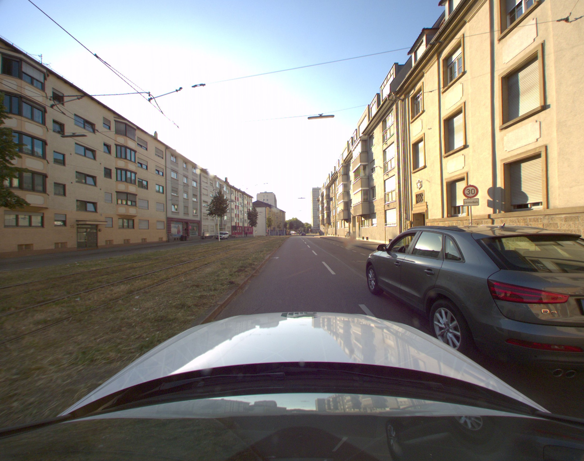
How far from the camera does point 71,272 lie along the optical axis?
8688 millimetres

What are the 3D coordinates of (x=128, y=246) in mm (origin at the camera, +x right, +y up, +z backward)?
(-21019, -2122, -27447)

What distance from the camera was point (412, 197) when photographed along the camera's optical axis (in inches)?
613

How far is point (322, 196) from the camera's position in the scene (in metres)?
63.2

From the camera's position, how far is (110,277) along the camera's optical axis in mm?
7476

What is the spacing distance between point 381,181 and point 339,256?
38.9 ft

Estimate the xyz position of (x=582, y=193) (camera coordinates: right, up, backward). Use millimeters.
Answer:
(8232, 1027, -6275)

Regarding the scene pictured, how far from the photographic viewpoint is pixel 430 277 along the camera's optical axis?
2913mm

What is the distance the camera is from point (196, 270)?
330 inches

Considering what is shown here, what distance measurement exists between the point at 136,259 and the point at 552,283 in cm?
1536

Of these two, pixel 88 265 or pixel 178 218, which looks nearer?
pixel 88 265

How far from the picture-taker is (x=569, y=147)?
6.56m

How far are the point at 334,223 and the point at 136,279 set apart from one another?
4244cm

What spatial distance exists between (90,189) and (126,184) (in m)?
4.06

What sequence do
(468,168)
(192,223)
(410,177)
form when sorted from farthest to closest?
(192,223)
(410,177)
(468,168)

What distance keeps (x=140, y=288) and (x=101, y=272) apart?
14.8 feet

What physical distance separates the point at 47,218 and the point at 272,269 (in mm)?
22786

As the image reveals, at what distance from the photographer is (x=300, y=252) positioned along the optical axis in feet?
48.7

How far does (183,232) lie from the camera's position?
40.3 metres

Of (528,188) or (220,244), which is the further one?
(220,244)

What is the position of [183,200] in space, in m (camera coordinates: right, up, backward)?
(-20.97, 5.23, -40.78)

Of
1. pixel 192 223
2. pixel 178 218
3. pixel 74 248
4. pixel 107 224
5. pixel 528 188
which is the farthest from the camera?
pixel 192 223

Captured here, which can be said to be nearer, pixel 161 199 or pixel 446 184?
pixel 446 184
